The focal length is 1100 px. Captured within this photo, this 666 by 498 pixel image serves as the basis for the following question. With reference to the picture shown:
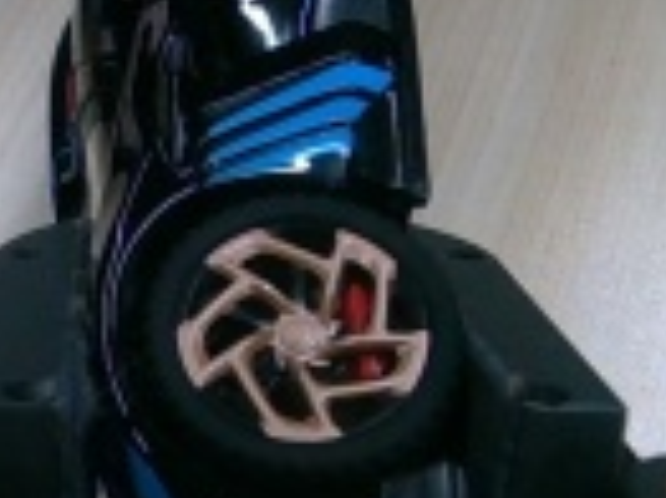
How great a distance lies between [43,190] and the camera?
0.16 metres

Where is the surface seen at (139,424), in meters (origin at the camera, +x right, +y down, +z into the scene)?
(-0.014, 0.012, 0.076)

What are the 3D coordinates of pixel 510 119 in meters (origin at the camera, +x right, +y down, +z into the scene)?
(0.025, -0.019, 0.171)

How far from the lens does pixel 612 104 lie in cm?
17.4

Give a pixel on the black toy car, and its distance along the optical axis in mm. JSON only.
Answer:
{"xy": [256, 88], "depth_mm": 86}

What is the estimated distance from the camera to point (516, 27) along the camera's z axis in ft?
0.59

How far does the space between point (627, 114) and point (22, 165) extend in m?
0.09

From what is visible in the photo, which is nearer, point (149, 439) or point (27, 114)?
point (149, 439)

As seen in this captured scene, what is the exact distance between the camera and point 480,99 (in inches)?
6.81

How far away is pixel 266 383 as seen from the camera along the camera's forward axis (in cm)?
7.6

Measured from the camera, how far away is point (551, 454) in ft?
0.24

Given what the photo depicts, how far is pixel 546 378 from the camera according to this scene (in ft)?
0.25

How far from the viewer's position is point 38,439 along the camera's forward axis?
67mm

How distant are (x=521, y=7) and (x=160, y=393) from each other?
0.13m
